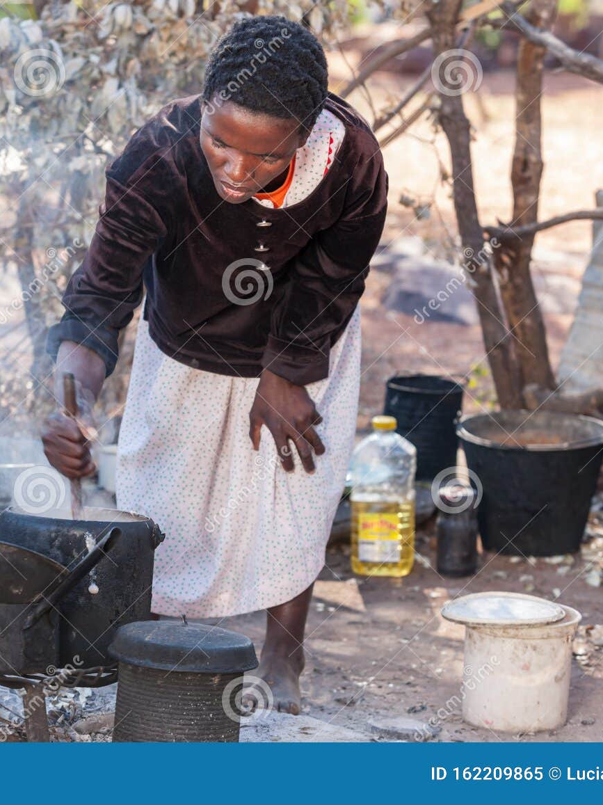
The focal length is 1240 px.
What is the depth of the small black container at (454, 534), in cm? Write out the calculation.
Opposite edges: (458, 479), (456, 578)
Actual size ≈ 40.8 cm
Apparent size = √((458 - 456)² + (578 - 479)²) = 99 px
Depth = focal length · actual size / apparent size = 1240 · 40.8 / 99 = 511.0 cm
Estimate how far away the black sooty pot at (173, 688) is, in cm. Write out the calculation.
Opposite edges: (110, 654), (256, 654)
Actual size ≈ 33.4 cm
Apparent size = 256 - 110 = 146 px
Depth = focal length · actual size / apparent size = 1240 · 33.4 / 146 = 283.7 cm
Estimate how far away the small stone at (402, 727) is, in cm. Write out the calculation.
Opposite edges: (367, 726), (438, 732)
Actual size ≈ 20.8 cm
Apparent size = √((438 - 367)² + (732 - 726)²) = 71 px
Depth = focal length · actual size / apparent size = 1240 · 20.8 / 71 = 363.3 cm
